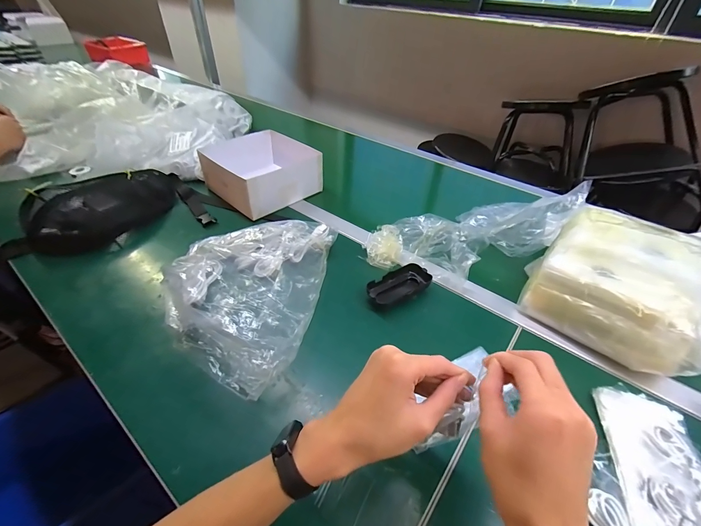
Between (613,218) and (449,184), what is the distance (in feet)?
5.099

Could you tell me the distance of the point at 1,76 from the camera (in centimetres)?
100.4

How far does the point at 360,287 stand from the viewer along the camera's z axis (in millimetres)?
542

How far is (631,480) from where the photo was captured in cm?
33.2

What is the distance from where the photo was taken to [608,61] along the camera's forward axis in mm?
1544

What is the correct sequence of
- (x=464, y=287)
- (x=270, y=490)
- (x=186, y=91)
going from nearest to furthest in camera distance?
1. (x=270, y=490)
2. (x=464, y=287)
3. (x=186, y=91)

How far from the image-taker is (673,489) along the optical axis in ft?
1.034

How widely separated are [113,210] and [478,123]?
2.061 metres

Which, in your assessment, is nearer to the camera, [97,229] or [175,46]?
[97,229]

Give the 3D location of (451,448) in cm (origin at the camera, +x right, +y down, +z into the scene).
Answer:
(11.3, 20.9, 36.1)

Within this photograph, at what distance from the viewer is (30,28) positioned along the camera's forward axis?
1.642 meters

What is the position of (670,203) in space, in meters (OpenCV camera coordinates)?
(1.238, -0.230, 1.242)

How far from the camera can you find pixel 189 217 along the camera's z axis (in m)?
0.673

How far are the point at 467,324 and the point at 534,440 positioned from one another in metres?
0.337

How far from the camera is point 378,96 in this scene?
223.4cm

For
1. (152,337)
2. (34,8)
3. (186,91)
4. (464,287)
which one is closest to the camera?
(152,337)

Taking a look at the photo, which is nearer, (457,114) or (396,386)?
(396,386)

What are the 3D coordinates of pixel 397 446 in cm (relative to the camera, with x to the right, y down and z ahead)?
(3.7, 14.3, 24.9)

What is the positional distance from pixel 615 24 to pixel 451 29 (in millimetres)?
860

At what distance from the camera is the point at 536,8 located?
1.364 meters

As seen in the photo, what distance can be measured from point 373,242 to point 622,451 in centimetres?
42.8

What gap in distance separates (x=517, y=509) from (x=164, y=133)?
0.930 metres

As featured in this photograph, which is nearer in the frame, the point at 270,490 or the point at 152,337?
the point at 270,490
